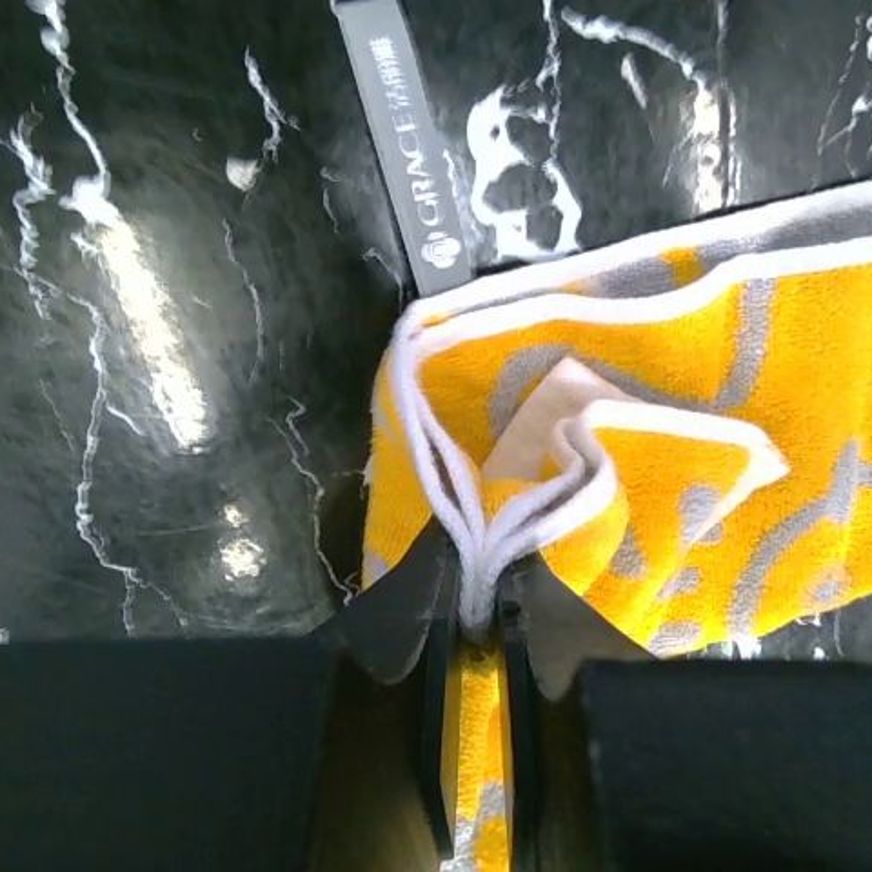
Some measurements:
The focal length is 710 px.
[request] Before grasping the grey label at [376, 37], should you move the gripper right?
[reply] no
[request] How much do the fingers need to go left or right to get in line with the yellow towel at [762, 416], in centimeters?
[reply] 7.5 to the right
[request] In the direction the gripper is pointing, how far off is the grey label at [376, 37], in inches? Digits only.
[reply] 3.1
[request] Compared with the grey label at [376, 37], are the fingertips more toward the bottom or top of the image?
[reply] bottom
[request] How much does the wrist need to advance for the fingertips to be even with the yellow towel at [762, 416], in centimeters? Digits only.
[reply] 4.8
